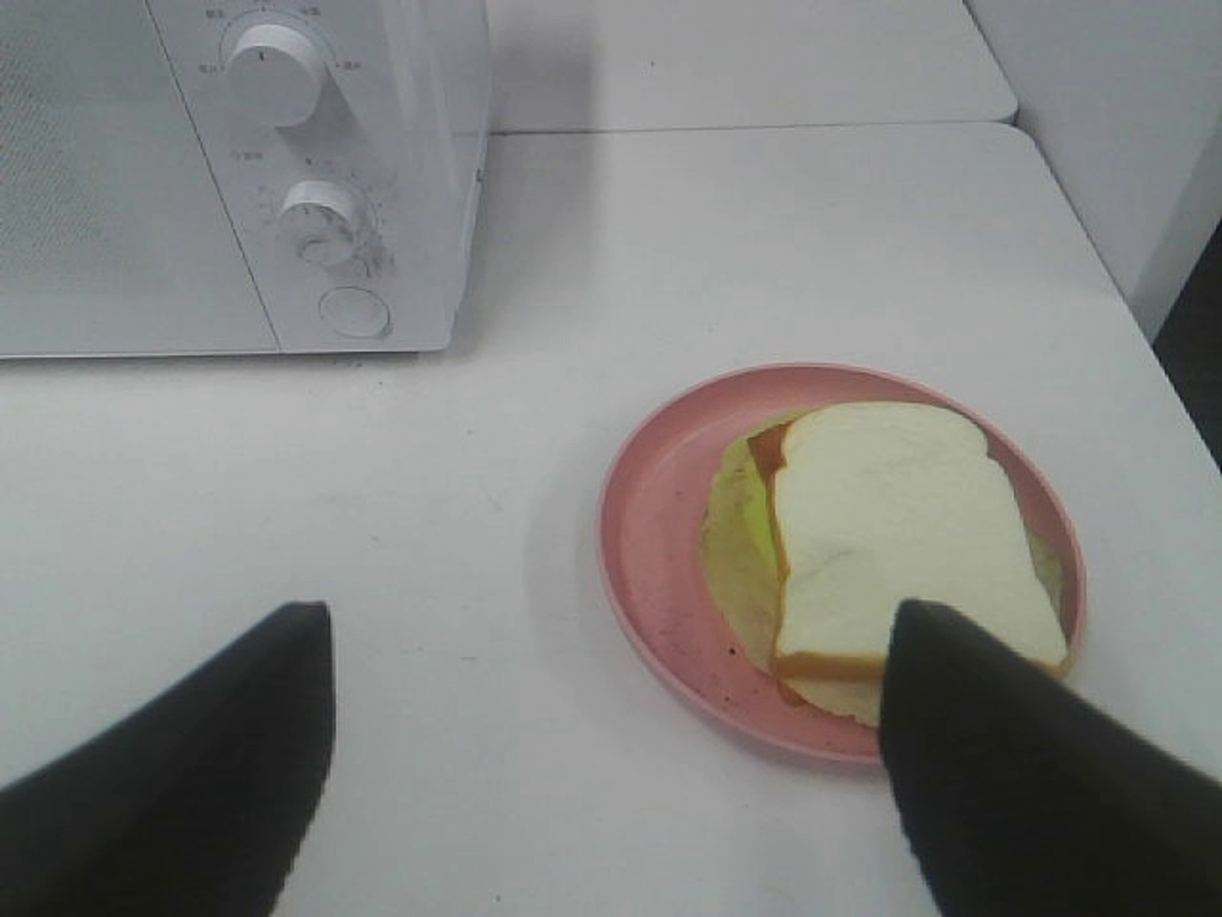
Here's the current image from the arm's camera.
Input: If this photo were rotated 90 degrees counterclockwise, would the microwave at column 239, row 176 end up nearer the top or bottom?
Output: Bottom.
Input: Dragging the round button at column 350, row 310 to the left in the image: away from the centre or toward the centre?
Output: Away from the centre.
